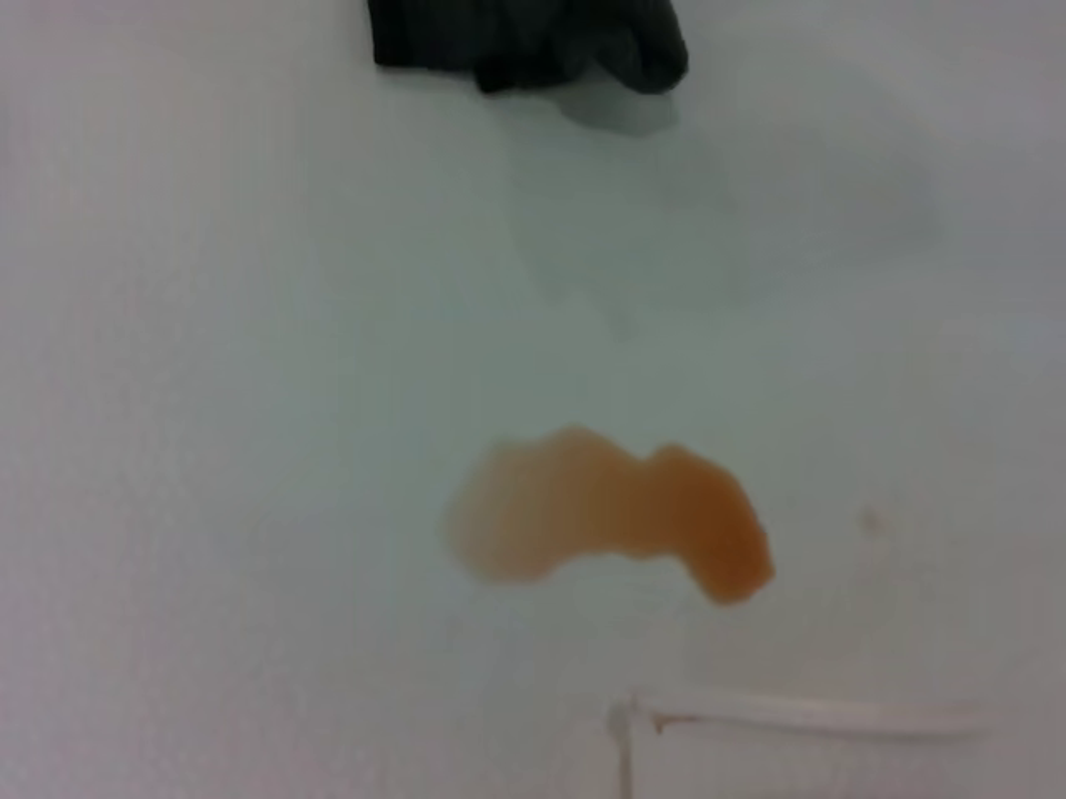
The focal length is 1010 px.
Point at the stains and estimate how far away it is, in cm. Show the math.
Pixel: (607, 511)
Opposite edges: (458, 495), (761, 526)
Span in the image = sqrt((761 - 458)**2 + (526 - 495)**2) = 305 px
True span ~ 7.1 cm
Distance from the camera = focal length * true span / span in the image = 1010 * 7.1 / 305 = 23.5 cm
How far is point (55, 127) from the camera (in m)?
0.220
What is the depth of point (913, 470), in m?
0.248
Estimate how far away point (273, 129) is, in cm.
23.4
